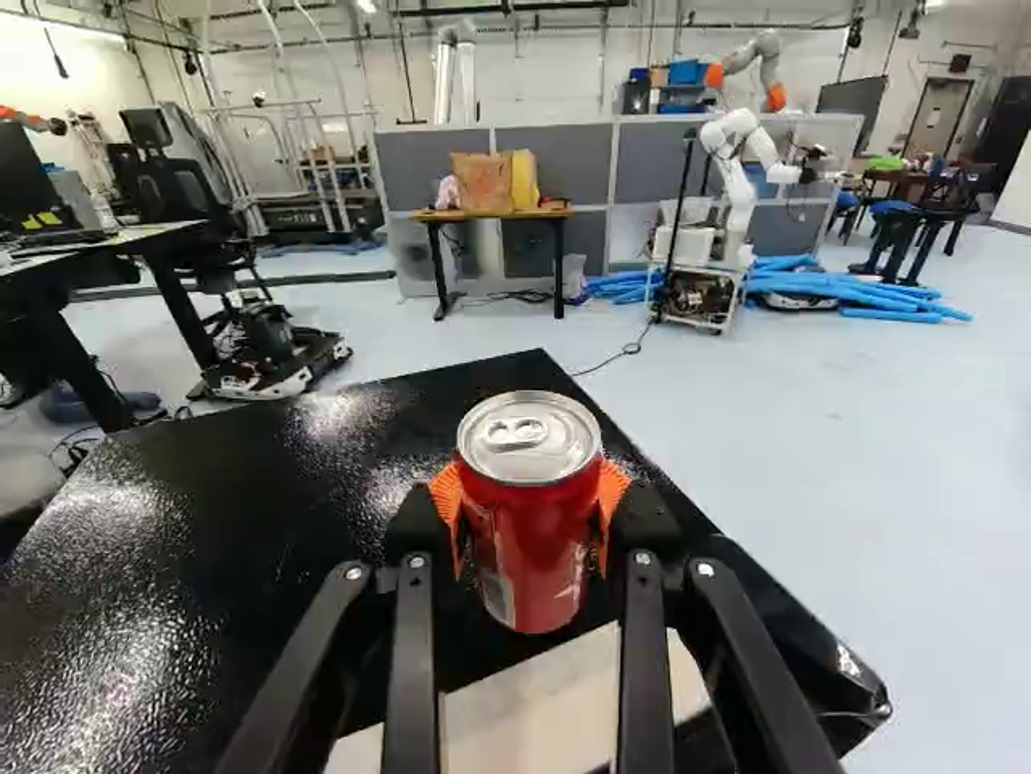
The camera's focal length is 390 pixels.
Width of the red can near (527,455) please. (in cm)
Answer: 4.8
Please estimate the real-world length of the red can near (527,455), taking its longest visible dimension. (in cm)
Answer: 11.0
